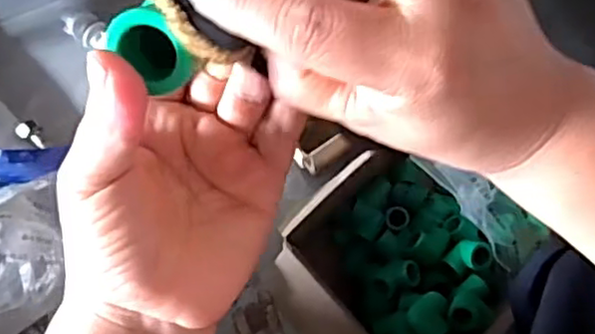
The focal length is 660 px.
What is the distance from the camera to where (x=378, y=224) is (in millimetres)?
720

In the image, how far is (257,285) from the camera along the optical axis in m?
0.767

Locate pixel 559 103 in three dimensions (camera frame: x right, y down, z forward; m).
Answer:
(0.095, -0.023, 0.231)

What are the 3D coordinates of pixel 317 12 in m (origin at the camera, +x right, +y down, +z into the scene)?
(0.006, -0.045, 0.192)

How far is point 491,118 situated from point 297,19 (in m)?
0.073

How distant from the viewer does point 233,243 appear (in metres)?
0.273

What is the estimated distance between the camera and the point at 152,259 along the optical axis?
252 millimetres

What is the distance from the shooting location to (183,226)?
265 millimetres

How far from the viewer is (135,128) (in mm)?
225

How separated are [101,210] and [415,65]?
12.3 cm

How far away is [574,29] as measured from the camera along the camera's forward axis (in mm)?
836

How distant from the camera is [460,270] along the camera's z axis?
671 mm

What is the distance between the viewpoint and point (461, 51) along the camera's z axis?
19.5 cm

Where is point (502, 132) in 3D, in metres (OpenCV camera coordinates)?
(0.071, -0.012, 0.221)
